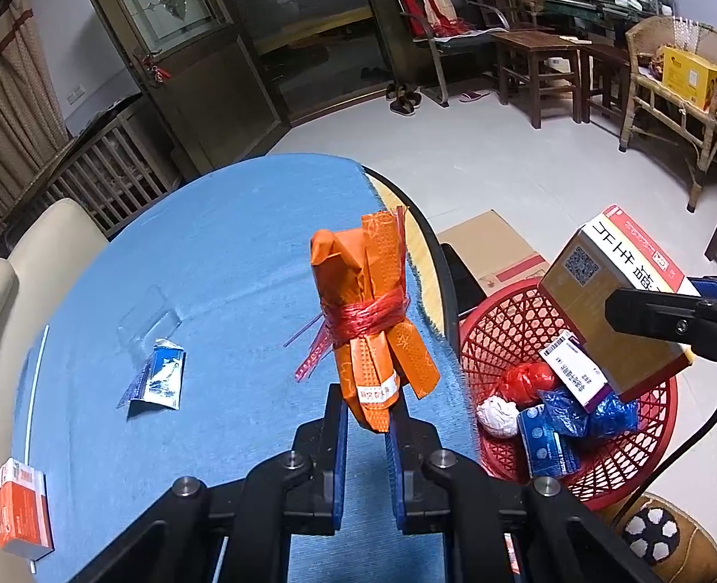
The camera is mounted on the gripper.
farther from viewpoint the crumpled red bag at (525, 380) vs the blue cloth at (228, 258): The blue cloth
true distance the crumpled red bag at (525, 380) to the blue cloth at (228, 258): 40 cm
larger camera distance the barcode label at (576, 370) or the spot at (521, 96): The spot at (521, 96)
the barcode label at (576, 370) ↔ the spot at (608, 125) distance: 189 cm
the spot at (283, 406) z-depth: 27 cm
